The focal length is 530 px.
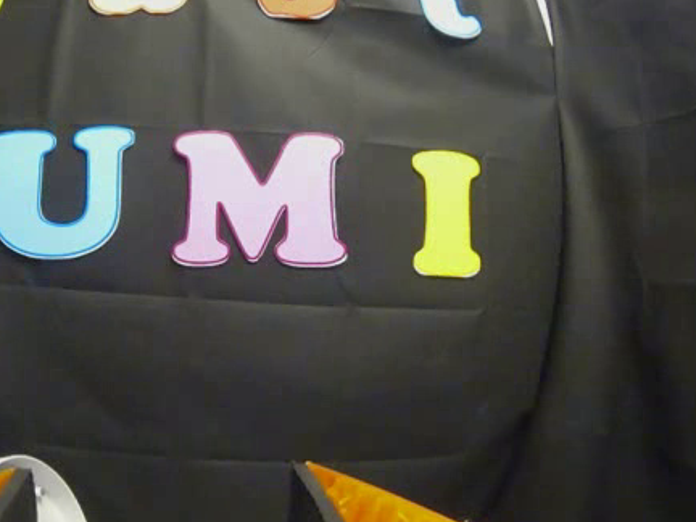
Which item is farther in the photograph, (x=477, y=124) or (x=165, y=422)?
(x=477, y=124)

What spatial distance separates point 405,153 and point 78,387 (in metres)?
0.963

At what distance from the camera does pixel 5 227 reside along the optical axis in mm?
944

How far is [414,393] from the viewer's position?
113.7cm

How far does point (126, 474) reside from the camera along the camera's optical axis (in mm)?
939

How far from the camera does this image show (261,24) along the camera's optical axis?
4.226 feet

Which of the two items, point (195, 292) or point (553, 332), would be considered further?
point (553, 332)

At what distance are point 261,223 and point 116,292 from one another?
35.1 cm

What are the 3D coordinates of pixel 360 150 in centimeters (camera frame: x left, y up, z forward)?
(-3.9, 29.7, 124.3)

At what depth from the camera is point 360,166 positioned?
1.230 metres

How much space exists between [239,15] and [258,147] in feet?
1.585

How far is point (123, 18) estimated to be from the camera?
118.1cm

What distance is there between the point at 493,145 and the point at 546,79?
37.1cm

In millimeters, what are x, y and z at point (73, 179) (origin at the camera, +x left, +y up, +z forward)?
(586, 209, 1022)

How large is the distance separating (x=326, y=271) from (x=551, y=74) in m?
1.017

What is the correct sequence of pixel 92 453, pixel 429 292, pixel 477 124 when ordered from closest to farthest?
pixel 92 453 < pixel 429 292 < pixel 477 124

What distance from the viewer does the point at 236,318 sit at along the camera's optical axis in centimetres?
104.3

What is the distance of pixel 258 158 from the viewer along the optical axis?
3.820ft

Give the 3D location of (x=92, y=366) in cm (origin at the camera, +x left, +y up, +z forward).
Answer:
(49.7, -24.8, 94.4)

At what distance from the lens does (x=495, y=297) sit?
1.246 metres

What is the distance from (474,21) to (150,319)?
1.360m

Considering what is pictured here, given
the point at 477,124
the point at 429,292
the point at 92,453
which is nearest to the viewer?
the point at 92,453

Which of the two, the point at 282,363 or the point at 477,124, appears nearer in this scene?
the point at 282,363
